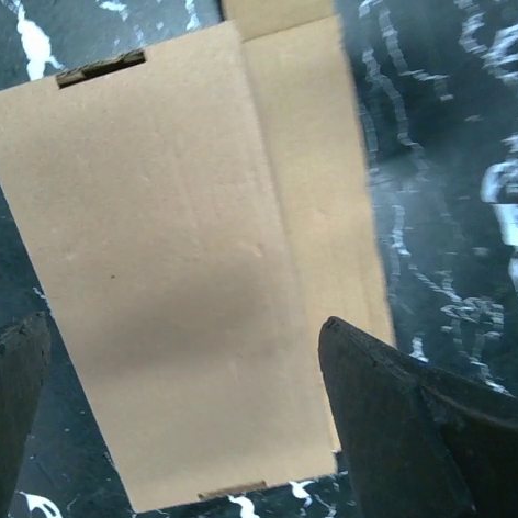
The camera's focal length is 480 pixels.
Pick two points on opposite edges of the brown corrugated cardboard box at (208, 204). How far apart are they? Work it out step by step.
Actual size ≈ 17.8 cm
Opposite edges: (147, 48), (315, 475)
Apparent size = √((315 - 147)² + (475 - 48)²) = 459 px
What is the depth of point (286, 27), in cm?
20.7
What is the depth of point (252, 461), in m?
0.200
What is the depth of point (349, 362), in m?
0.120
